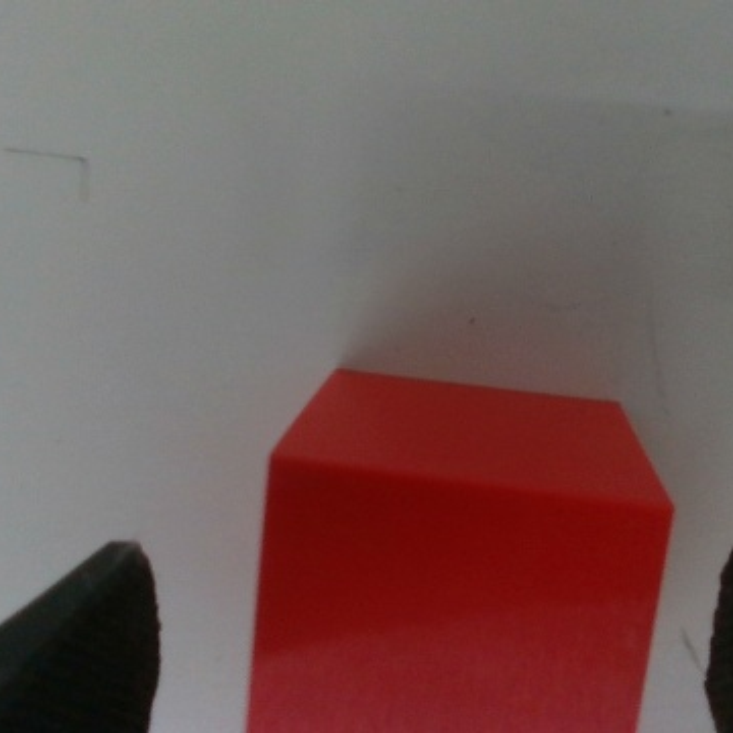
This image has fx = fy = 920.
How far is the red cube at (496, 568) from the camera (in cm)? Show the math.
Physical size: about 4.7 cm
Opposite edges: (261, 547), (660, 583)
Size in pixels = sqrt((660 - 261)^2 + (583 - 547)^2) = 401 px
Depth = focal length * physical size / size in pixels = 920 * 4.7 / 401 = 10.8 cm
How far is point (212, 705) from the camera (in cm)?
16.8
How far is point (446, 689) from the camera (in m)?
0.111
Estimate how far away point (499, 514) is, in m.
0.108
